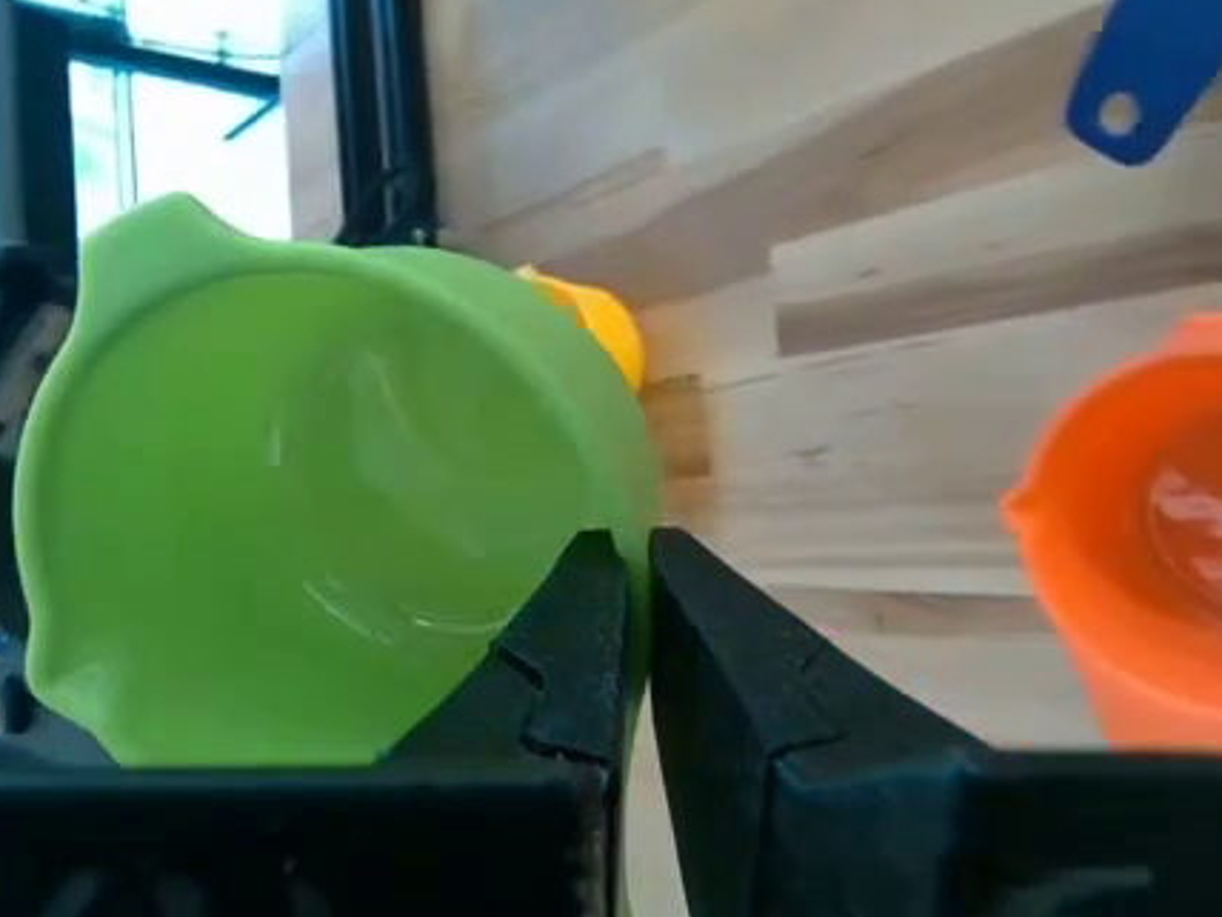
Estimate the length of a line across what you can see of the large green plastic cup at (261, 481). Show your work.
Actual size ≈ 7.9 cm
Edge pixels: (18, 481), (655, 481)
Size in the image = 655 - 18 = 637 px
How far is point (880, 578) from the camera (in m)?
0.332
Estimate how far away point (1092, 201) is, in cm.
27.6
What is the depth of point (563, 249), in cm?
45.6
